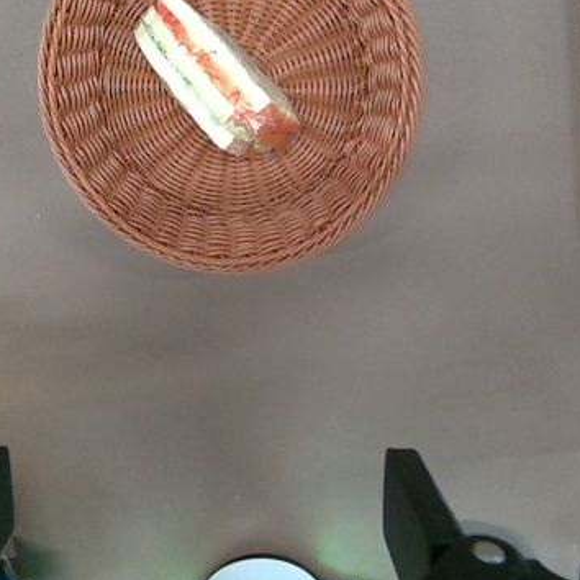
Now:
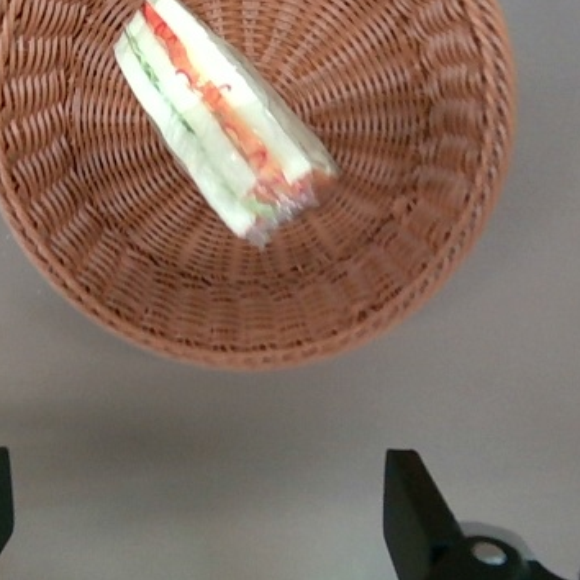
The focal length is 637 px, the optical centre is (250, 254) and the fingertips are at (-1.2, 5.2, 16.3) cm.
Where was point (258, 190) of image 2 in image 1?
[235, 117]
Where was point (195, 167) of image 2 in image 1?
[193, 107]
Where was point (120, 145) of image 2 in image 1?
[139, 106]
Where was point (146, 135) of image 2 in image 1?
[158, 97]
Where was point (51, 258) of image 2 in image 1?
[90, 188]
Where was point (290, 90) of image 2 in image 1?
[263, 61]
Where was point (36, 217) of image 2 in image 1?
[79, 158]
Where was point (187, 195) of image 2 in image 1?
[190, 143]
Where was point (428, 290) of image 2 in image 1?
[369, 206]
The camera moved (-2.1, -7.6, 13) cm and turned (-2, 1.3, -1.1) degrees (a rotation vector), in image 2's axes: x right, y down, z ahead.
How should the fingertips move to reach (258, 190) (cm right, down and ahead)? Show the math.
Match in image 1: (235, 117)
Lens distortion: small
With the camera's turn undone = (235, 117) rotated by (2, -1.3, 1.1) degrees = (223, 93)
Disparity in y = 93 − 190 = -97 px
Pixels from centre = 93 − 254 = -161 px
Depth = (focal length × move down − pixels from centre × move ahead) / disparity = (637 × (-7.6) − (-161) × 13) / (-97) = (-4841.2 − (-2093)) / (-97) = -2748.2 / (-97) = 28.3 cm
Right of the camera = (x − centre x) × depth / focal length = (258 − 250) × 28.3 / 637 = 0.4 cm
Down from the camera = (y − centre y) × depth / focal length = (190 − 254) × 28.3 / 637 = -2.8 cm
Offset = (right, down, depth) − fingertips = (0.4, -2.8, 28.3) − (-1.2, 5.2, 16.3) = (1.6, -8.0, 12.0) cm
Between the fingers? no
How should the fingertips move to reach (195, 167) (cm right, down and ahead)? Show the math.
Match in image 1: (193, 107)
Lens distortion: small
With the camera's turn undone = (193, 107) rotated by (2, -1.3, 1.1) degrees = (181, 82)
Disparity in y = 82 − 167 = -85 px
Pixels from centre = 82 − 254 = -172 px
Depth = (focal length × move down − pixels from centre × move ahead) / disparity = (637 × (-7.6) − (-172) × 13) / (-85) = (-4841.2 − (-2236)) / (-85) = -2605.2 / (-85) = 30.6 cm
Right of the camera = (x − centre x) × depth / focal length = (195 − 250) × 30.6 / 637 = -2.6 cm
Down from the camera = (y − centre y) × depth / focal length = (167 − 254) × 30.6 / 637 = -4.2 cm
Offset = (right, down, depth) − fingertips = (-2.6, -4.2, 30.6) − (-1.2, 5.2, 16.3) = (-1.4, -9.4, 14.3) cm
Between the fingers? no
